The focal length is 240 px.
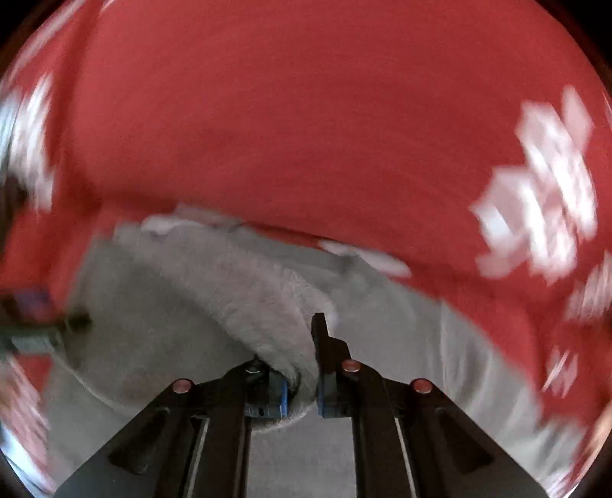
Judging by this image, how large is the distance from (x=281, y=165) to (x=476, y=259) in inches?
10.80

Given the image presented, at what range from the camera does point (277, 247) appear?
0.29 meters

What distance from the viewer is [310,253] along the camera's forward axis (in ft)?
0.95

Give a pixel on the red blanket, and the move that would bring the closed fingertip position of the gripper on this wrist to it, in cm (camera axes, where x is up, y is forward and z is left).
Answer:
(306,134), offset (15.2, 6.5, -0.4)

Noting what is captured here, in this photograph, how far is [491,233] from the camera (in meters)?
0.21

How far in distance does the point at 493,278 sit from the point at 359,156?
284mm

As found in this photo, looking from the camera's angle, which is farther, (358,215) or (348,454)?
(358,215)

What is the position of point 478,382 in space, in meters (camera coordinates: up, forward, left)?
(-0.155, 0.206, -0.226)

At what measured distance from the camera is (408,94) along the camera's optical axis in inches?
5.74

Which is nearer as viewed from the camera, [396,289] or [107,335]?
[107,335]

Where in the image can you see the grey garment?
(268, 307)

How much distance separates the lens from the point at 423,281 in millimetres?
286

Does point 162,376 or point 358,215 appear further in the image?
point 358,215

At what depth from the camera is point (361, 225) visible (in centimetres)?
26.3

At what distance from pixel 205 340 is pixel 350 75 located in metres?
0.26

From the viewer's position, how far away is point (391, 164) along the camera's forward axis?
19.2 centimetres

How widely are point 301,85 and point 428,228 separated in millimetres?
197

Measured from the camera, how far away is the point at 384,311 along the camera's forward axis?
0.26 m

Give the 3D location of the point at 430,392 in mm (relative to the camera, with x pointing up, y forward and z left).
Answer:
(-43, 60, -43)
